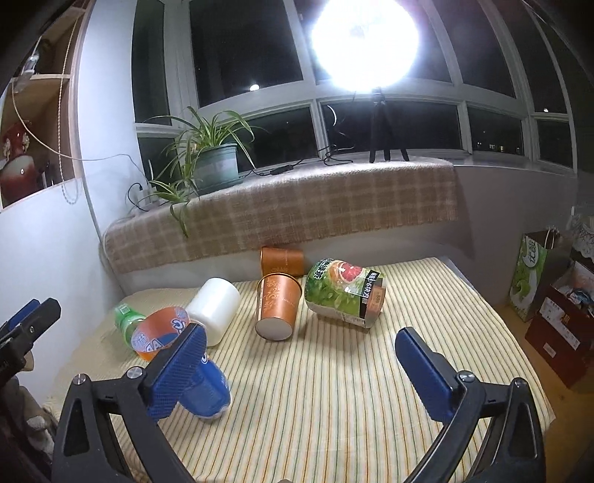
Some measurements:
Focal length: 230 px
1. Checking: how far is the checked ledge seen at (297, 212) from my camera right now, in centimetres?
I'd say 47.7 centimetres.
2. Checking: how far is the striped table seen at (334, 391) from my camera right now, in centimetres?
I'd say 23.9 centimetres.
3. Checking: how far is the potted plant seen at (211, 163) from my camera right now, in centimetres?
I'd say 56.2 centimetres.
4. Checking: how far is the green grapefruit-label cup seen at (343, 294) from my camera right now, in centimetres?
I'd say 30.5 centimetres.
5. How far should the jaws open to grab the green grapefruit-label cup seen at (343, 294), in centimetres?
Maybe 8.3 centimetres.
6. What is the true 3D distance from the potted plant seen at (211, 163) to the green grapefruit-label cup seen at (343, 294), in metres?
I'd say 0.500 metres.
